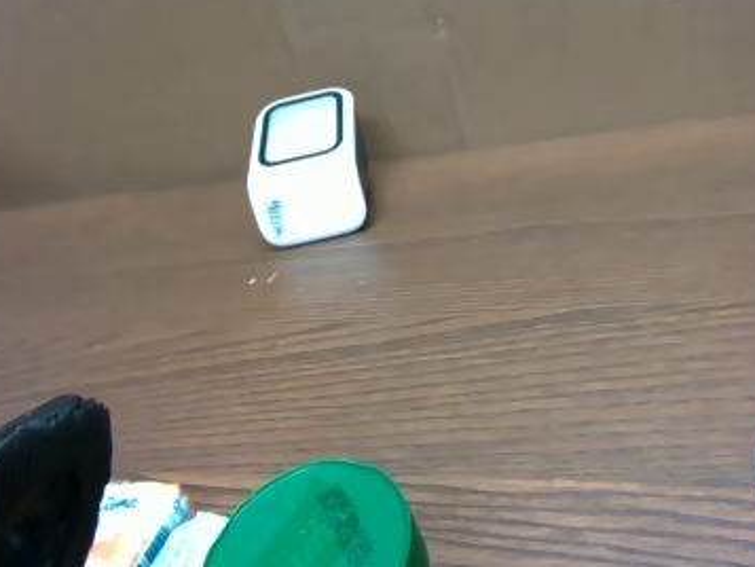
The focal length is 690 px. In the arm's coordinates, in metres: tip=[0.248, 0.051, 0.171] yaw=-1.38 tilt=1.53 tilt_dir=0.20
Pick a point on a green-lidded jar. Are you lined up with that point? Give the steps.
Green-lidded jar: pixel (328, 517)
Where the gripper would land if it went straight down: below the image
Error right in the image ~ -0.056 m
Error up in the image ~ 0.066 m
Image right, in the arm's axes = (cos(yaw), sin(yaw)) = (cos(-1.38), sin(-1.38)) = (0.190, -0.982)
Image up, in the arm's axes = (-sin(yaw), cos(yaw)) = (0.982, 0.190)
Move = error right * image right + error up * image up = -0.056 * (0.190, -0.982) + 0.066 * (0.982, 0.190) = (0.054, 0.068) m
New position = tip + move = (0.248, 0.051) + (0.054, 0.068) = (0.302, 0.119) m
Length of the move = sqrt(0.054**2 + 0.068**2) = 0.087 m
Lined up (within 0.02 m)? 0.087 >= 0.02, so no
